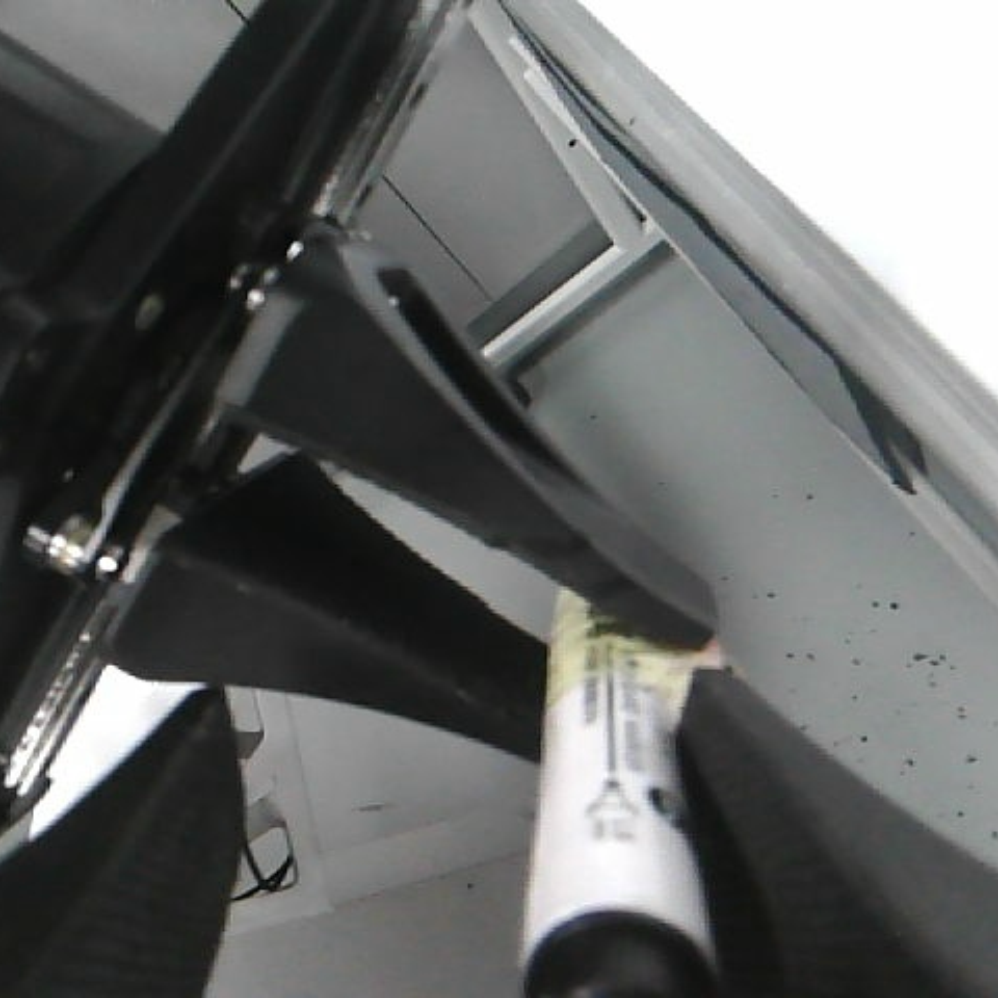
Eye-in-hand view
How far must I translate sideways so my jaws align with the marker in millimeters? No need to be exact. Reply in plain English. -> In the left-right direction, the marker is displaced from the claw by 12 mm right.
